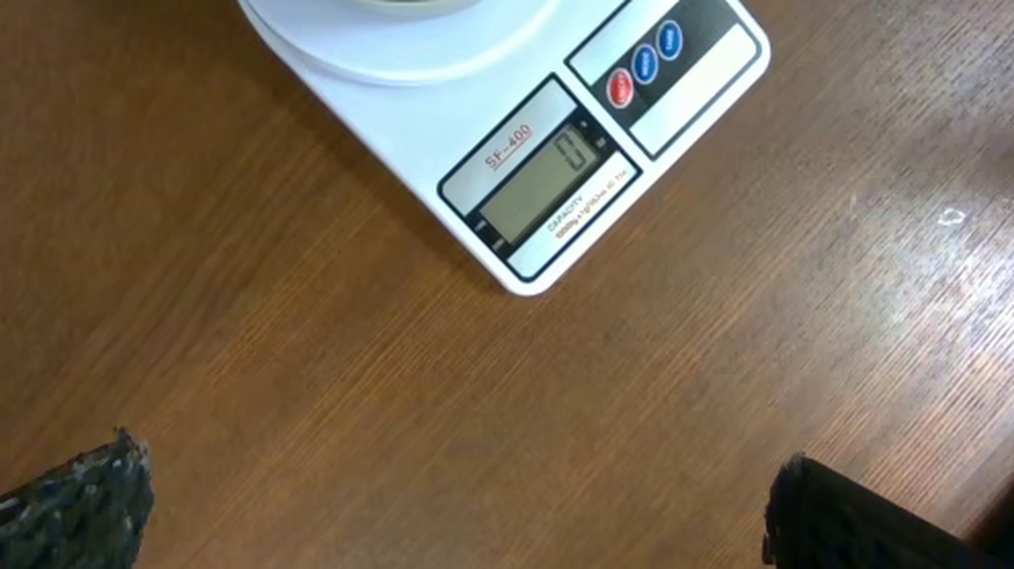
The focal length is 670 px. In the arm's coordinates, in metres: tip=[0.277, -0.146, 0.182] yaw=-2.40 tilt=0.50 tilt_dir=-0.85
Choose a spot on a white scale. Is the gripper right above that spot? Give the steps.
White scale: at (531, 99)
Where the gripper would land: (462, 349)
Gap right in the image ≈ 0.027 m
Gap up in the image ≈ 0.103 m
Image right, in the arm's axes = (cos(yaw), sin(yaw)) = (cos(-2.40), sin(-2.40)) = (-0.737, -0.675)
Image up, in the arm's axes = (-sin(yaw), cos(yaw)) = (0.675, -0.737)
Move = gap right * image right + gap up * image up = 0.027 * (-0.737, -0.675) + 0.103 * (0.675, -0.737) = (0.050, -0.094) m
Target = tip + move = (0.277, -0.146) + (0.050, -0.094) = (0.327, -0.240) m
Distance to move = sqrt(0.050^2 + (-0.094)^2) = 0.106 m
Lined up (within 0.02 m)? 0.106 >= 0.02, so no
